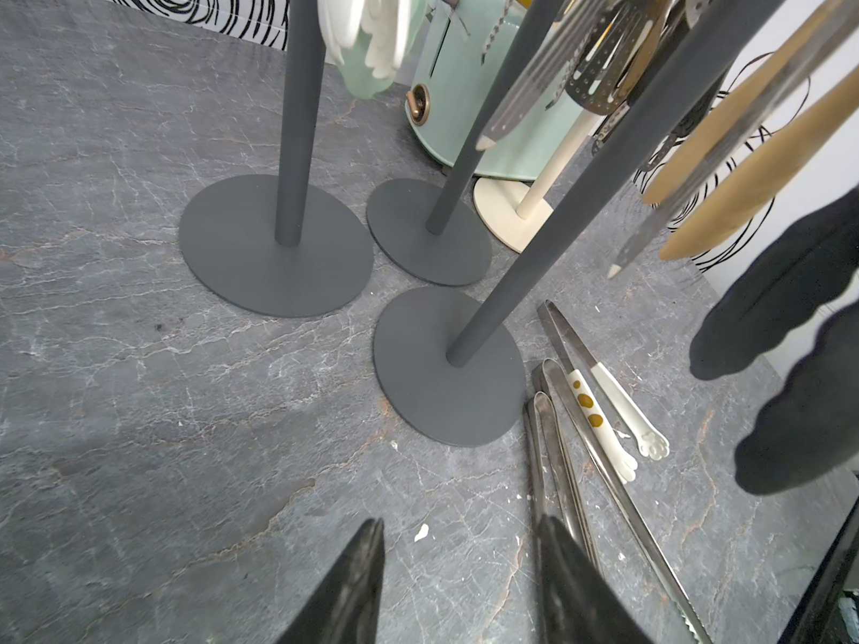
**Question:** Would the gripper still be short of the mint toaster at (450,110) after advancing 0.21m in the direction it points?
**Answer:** Yes

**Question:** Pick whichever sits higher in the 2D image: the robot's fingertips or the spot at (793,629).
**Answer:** The robot's fingertips

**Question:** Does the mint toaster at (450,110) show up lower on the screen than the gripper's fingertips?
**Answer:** No

